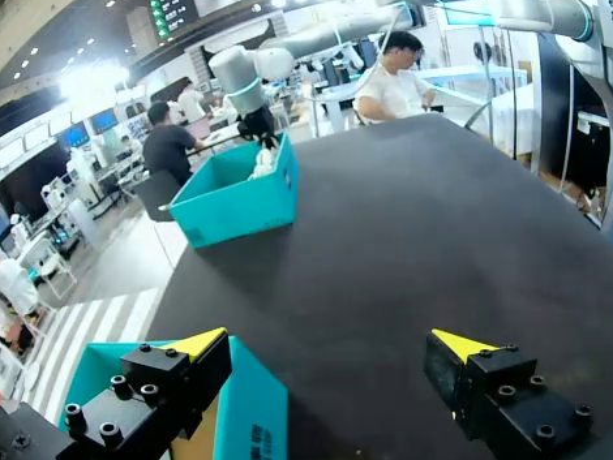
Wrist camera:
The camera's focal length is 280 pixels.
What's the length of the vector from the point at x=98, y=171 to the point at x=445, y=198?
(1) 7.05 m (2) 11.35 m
1
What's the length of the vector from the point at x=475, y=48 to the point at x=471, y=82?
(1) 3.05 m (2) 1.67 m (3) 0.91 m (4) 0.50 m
3
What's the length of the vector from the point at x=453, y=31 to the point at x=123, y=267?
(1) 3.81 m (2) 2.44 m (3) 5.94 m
3
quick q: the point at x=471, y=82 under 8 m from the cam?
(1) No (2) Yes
2
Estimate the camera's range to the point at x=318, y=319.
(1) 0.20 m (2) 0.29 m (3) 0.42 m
3
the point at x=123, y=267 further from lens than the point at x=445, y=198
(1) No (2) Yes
2
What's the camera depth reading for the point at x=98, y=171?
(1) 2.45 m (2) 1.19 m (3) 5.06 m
3
